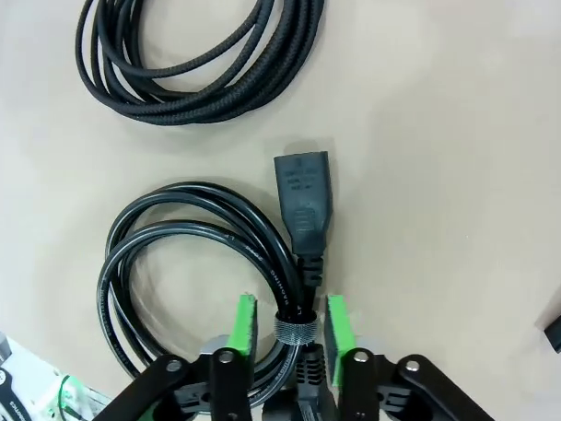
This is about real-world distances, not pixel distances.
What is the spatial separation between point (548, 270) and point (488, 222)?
0.050 meters

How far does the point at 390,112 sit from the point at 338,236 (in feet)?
0.202

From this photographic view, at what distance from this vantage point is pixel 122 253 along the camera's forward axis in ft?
0.551

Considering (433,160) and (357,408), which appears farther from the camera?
(433,160)

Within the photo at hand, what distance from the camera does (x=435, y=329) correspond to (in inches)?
6.19

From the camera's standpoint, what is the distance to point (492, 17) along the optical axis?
111 millimetres

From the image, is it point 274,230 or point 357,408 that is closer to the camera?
point 357,408

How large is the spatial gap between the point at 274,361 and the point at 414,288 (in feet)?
0.263

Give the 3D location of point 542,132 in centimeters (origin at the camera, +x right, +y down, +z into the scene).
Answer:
(12.1, -3.7, 11.8)

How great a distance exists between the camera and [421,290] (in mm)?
154

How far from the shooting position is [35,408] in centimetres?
38.0

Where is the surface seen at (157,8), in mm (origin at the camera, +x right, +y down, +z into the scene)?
(-64, -105, 144)

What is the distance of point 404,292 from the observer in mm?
156

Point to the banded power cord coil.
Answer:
(116,287)

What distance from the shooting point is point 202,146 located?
0.160 meters

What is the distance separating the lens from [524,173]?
0.413 feet

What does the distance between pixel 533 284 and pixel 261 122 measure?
16.3 cm
